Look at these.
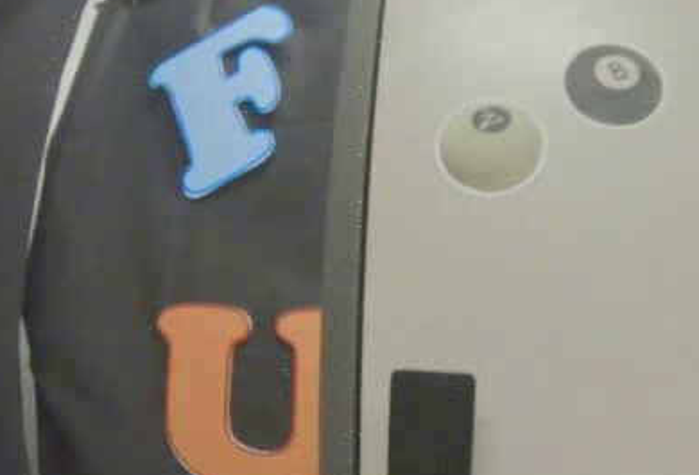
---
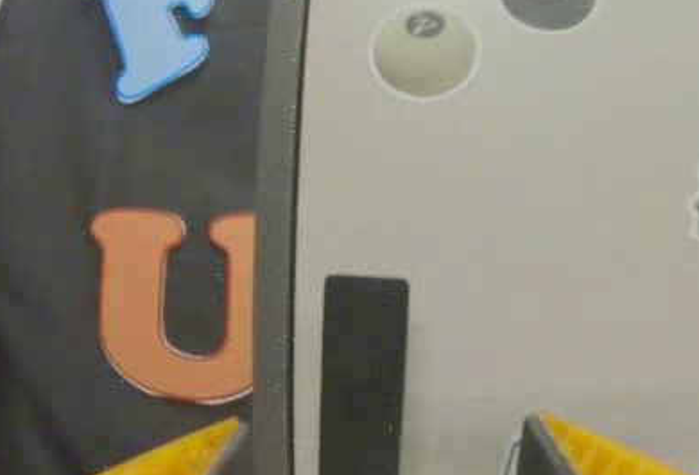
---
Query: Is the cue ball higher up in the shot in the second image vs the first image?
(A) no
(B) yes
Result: (B)
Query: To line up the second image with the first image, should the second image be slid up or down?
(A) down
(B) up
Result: (A)
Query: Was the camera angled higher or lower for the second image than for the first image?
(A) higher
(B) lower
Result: (B)
